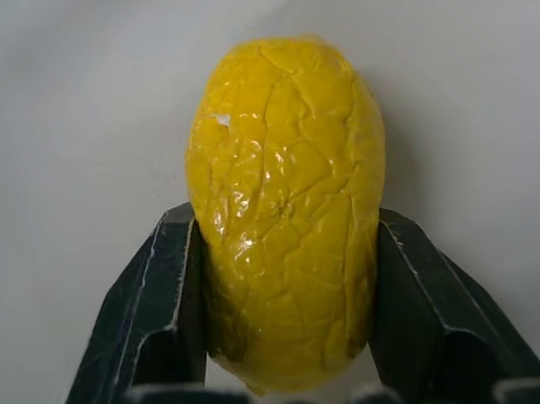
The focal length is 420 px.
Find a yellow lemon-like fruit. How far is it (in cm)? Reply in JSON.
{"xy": [285, 151], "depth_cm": 7.2}
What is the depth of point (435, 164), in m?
0.105
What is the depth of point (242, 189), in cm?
7.3
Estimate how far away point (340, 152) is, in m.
0.072
